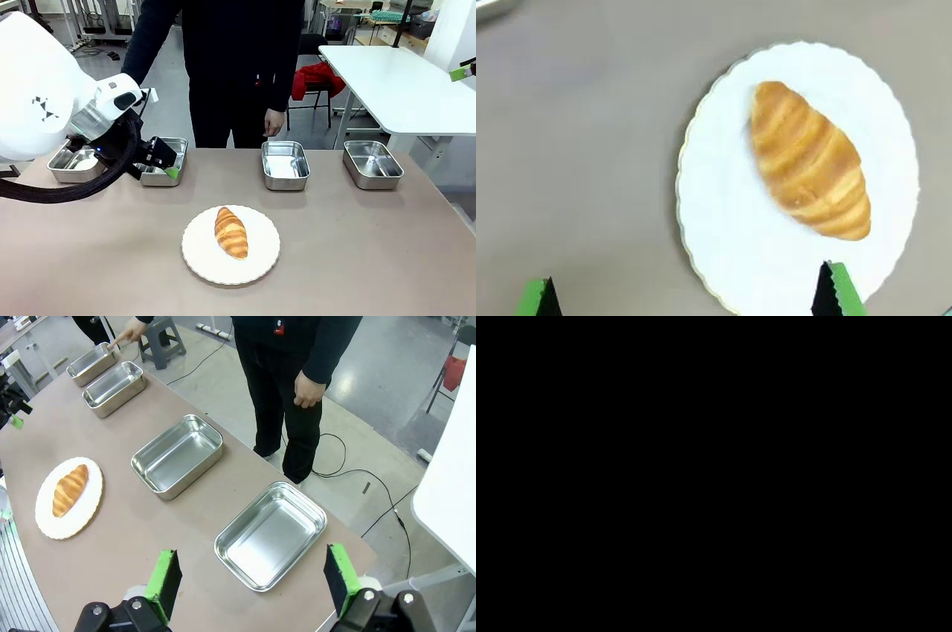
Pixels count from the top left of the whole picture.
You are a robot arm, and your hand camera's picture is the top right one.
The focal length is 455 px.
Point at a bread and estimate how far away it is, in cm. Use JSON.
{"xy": [808, 162], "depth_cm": 29.8}
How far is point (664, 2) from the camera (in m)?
0.316
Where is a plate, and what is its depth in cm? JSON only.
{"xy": [733, 230], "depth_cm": 31.8}
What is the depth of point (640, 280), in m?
0.314
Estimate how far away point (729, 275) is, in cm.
31.6
